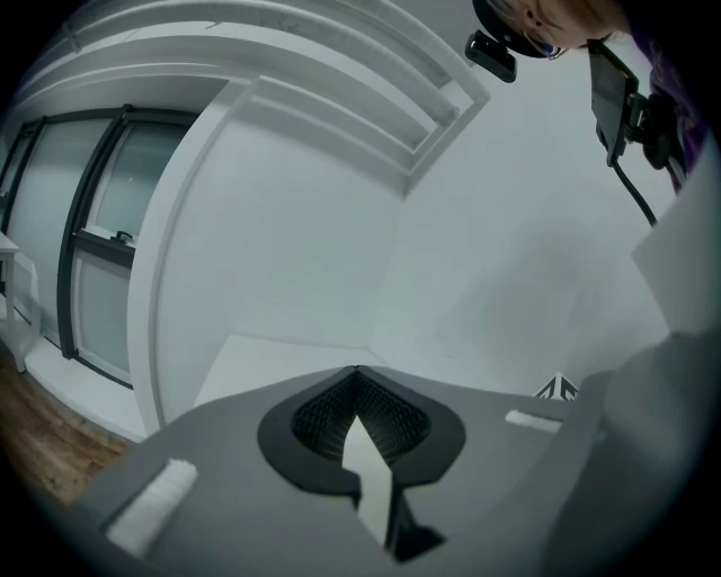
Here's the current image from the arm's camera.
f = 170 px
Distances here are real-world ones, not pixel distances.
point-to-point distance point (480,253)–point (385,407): 54 cm
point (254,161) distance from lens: 51 cm
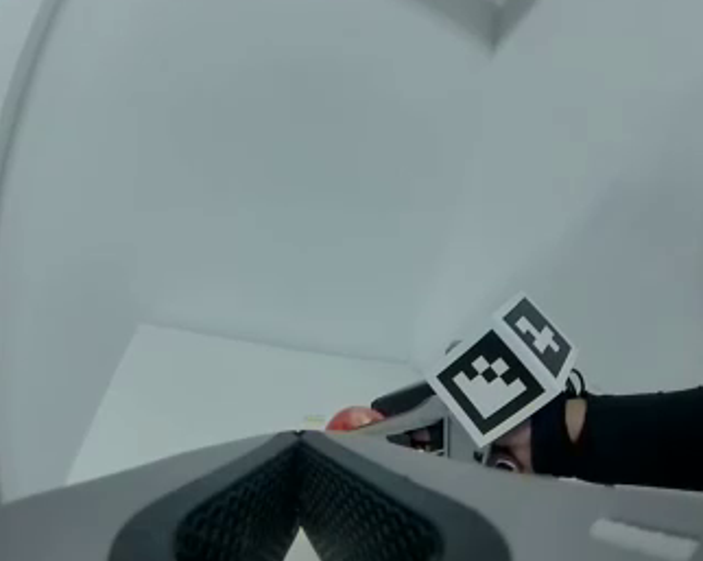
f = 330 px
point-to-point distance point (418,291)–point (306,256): 28 cm
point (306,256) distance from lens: 64 cm
